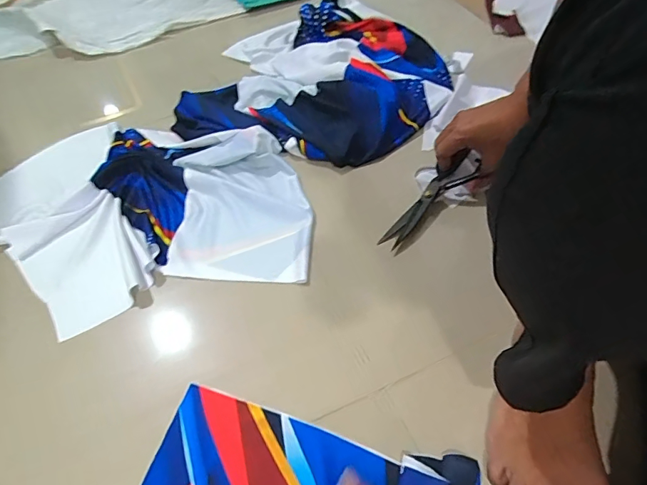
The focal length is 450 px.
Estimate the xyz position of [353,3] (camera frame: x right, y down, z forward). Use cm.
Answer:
(5.7, -46.0, 86.0)

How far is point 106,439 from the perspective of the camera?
0.574 m

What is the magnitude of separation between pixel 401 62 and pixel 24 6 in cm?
87.0

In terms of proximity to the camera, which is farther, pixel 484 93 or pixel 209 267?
pixel 484 93

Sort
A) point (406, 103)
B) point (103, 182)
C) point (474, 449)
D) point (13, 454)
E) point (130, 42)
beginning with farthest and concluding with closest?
point (130, 42)
point (406, 103)
point (103, 182)
point (13, 454)
point (474, 449)

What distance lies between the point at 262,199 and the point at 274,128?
13.6 cm

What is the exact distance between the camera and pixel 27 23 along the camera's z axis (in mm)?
908

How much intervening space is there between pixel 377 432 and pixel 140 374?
323 mm

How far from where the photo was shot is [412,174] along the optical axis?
27.35 inches

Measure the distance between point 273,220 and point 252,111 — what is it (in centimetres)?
21.8

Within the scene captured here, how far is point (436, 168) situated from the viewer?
0.683m

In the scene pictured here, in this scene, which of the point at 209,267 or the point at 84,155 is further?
the point at 84,155

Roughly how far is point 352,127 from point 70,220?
453mm

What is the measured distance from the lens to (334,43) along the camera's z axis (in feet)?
2.513

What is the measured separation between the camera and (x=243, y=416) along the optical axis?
49.7cm

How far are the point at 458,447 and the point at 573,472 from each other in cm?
10.3

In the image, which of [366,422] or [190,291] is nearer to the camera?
[366,422]

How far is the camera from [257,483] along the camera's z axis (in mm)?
461

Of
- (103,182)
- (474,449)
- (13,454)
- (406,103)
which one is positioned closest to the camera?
(474,449)

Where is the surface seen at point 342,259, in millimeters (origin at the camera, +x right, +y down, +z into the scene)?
(25, 23, 605)

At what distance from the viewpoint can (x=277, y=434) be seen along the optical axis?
48.6cm

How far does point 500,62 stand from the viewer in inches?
32.67

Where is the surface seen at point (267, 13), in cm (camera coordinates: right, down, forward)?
(-12.2, -49.3, 95.6)
